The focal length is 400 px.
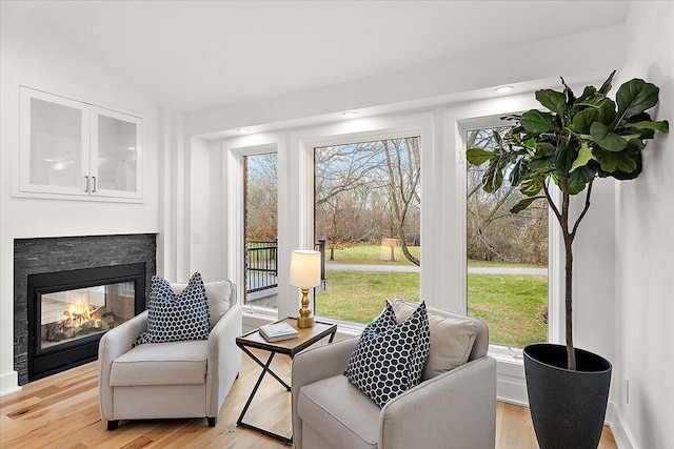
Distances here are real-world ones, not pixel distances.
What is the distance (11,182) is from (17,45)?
3.28 ft

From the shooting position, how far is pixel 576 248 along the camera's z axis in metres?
2.48

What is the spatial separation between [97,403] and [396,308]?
215cm

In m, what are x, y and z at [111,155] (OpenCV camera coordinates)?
(-2.01, -0.62, 3.52)

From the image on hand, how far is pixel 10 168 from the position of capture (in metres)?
2.82

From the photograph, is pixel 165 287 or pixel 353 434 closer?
pixel 353 434

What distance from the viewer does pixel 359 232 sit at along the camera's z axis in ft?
11.3

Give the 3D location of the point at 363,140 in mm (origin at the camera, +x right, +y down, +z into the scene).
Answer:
(230, -721, 3391)

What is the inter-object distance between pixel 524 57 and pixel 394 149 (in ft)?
3.78

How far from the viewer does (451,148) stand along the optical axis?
2.88 metres

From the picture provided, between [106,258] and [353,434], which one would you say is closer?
[353,434]

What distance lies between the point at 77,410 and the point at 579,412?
2.90 m

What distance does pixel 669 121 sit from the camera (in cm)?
157

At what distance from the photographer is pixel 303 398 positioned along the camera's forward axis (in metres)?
1.90

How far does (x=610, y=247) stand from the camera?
7.82 feet

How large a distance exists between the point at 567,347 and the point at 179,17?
3145mm

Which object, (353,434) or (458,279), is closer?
(353,434)

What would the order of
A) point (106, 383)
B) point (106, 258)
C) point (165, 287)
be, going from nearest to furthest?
point (106, 383)
point (165, 287)
point (106, 258)

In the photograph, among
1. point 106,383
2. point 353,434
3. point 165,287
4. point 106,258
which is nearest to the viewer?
point 353,434

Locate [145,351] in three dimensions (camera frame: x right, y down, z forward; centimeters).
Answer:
(-116, 77, 240)

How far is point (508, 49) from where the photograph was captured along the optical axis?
252 cm

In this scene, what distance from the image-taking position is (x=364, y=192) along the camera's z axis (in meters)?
3.41

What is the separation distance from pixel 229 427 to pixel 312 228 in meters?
1.81
